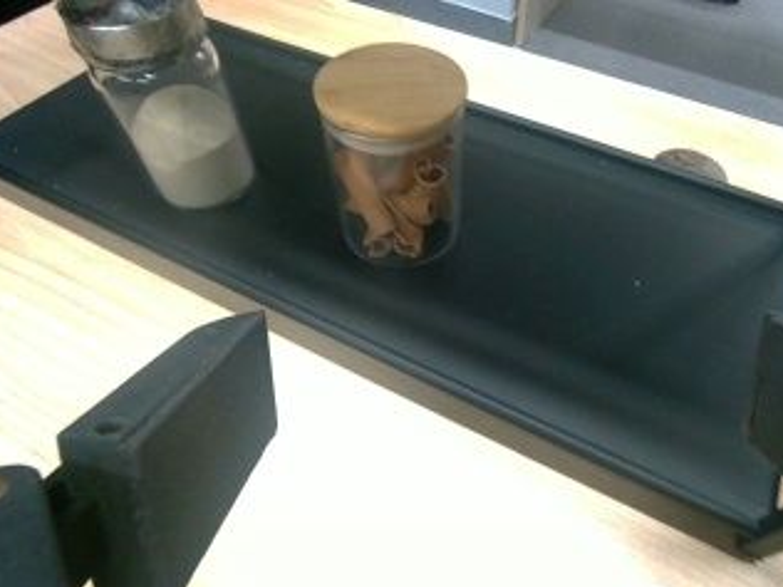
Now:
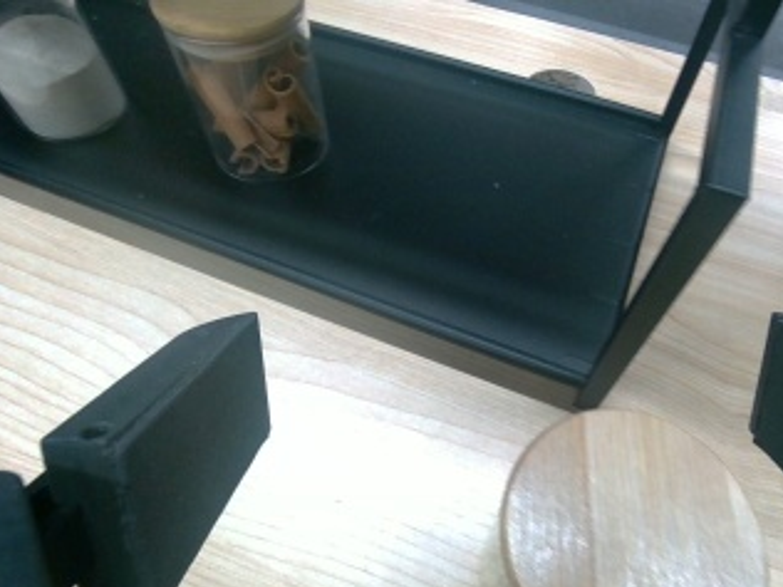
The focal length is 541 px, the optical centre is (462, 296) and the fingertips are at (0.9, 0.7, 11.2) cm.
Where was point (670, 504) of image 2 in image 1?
out of view
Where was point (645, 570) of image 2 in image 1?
out of view
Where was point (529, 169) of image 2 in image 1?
[669, 266]
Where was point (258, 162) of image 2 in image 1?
[391, 245]
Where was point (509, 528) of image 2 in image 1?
out of view
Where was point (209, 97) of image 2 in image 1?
[352, 181]
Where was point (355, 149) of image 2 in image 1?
[485, 232]
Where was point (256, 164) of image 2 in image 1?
[388, 248]
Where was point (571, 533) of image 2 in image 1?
out of view
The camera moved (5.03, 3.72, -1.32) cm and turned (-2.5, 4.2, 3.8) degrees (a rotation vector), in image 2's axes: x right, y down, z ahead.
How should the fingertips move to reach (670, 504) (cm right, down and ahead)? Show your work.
Same point in image 1: out of view, so can't triangulate
Estimated depth ≈ 14.0 cm
Right of the camera = (x − centre x) × depth / focal length = (670 − 462) × 14.0 / 541 = 5.4 cm
Down from the camera = (y − centre y) × depth / focal length = (504 − 296) × 14.0 / 541 = 5.4 cm
From the fingertips = (right, down, depth) − fingertips = (5.4, 5.4, 14.0) − (0.9, 0.7, 11.2) = (4.5, 4.7, 2.8) cm
Would closing now pinch that exact spot? no
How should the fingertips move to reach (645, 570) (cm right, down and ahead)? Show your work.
Same point in image 1: out of view, so can't triangulate
Estimated depth ≈ 13.1 cm
Right of the camera = (x − centre x) × depth / focal length = (645 − 462) × 13.1 / 541 = 4.4 cm
Down from the camera = (y − centre y) × depth / focal length = (570 − 296) × 13.1 / 541 = 6.6 cm
From the fingertips = (right, down, depth) − fingertips = (4.4, 6.6, 13.1) − (0.9, 0.7, 11.2) = (3.5, 5.9, 1.9) cm
Would closing now pinch that exact spot? no
